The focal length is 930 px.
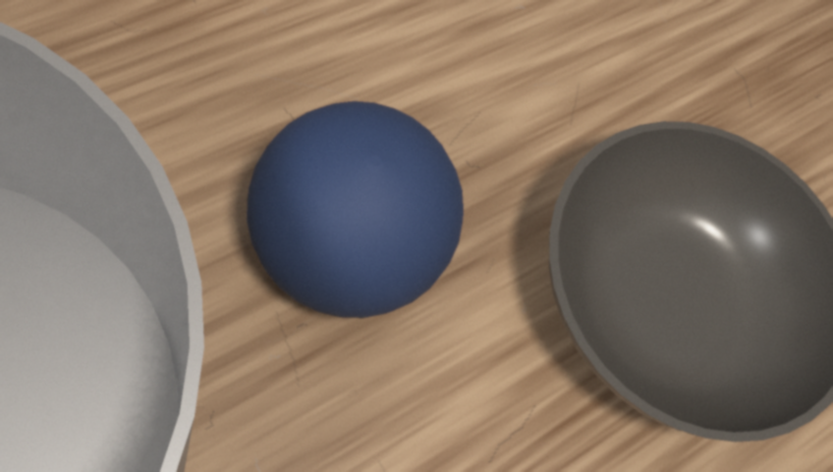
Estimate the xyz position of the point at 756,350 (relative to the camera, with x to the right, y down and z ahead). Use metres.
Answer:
(0.121, 0.041, 0.331)

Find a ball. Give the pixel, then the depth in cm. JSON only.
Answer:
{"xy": [355, 209], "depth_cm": 25.5}

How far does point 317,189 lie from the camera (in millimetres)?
256

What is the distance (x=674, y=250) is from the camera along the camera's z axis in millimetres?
344

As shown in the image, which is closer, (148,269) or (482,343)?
(148,269)

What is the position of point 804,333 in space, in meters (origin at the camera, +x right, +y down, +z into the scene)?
(0.136, 0.034, 0.327)

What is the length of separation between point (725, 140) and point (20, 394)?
24.8 cm

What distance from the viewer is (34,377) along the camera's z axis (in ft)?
0.91

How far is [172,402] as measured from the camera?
28.2cm

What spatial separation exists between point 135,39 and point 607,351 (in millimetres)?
199

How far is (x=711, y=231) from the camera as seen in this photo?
34.8cm

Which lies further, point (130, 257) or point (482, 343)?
point (482, 343)

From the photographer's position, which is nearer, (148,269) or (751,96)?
(148,269)

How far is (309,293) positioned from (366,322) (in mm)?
45

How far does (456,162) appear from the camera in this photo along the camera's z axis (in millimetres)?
342

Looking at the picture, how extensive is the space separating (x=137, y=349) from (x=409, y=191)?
10.0cm

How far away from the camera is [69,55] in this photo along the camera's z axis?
32.3cm

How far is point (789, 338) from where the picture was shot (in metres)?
0.33
